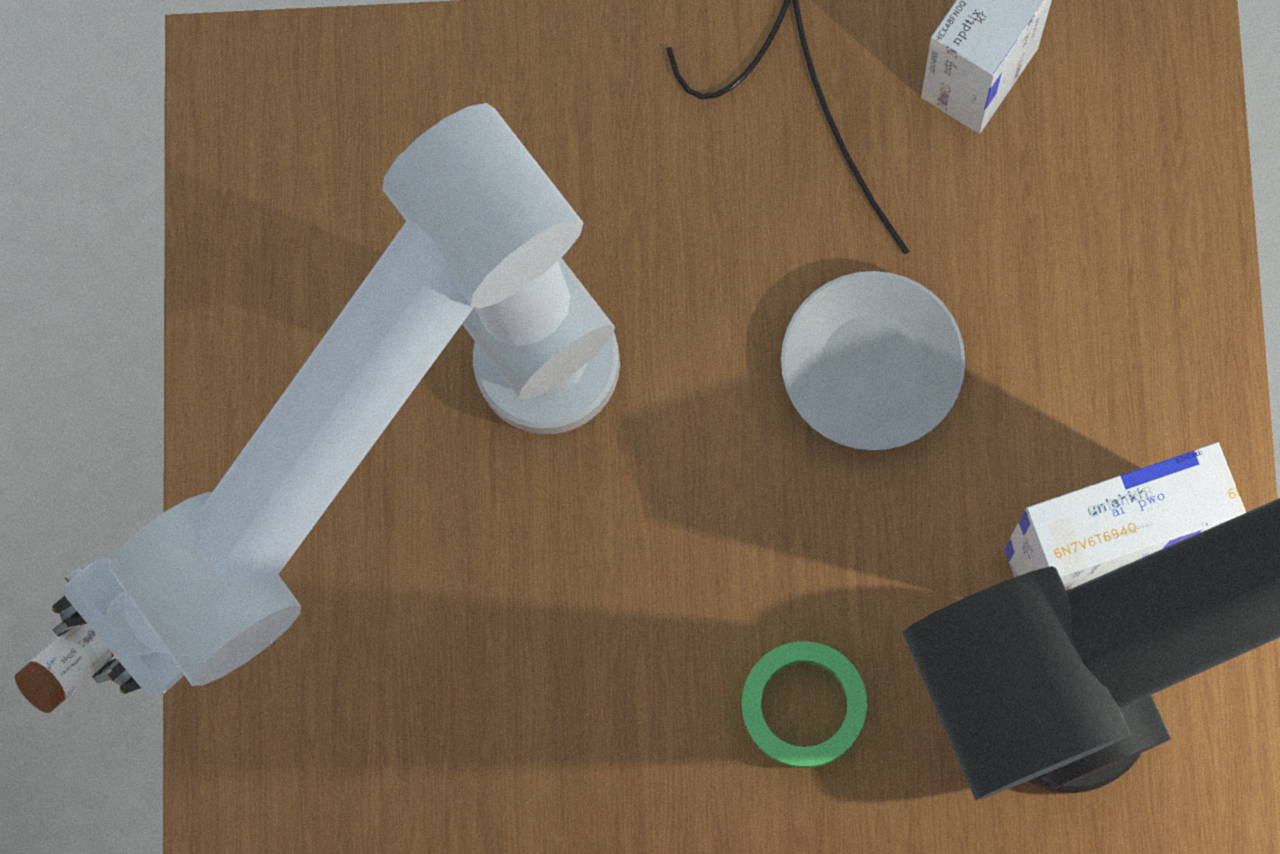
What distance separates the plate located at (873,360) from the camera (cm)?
Around 245 centimetres.
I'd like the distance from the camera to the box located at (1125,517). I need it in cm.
Depth: 219 centimetres.
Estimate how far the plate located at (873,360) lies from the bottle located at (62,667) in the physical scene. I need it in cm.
Approximately 77 centimetres.
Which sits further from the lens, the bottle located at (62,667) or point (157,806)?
Farther: point (157,806)
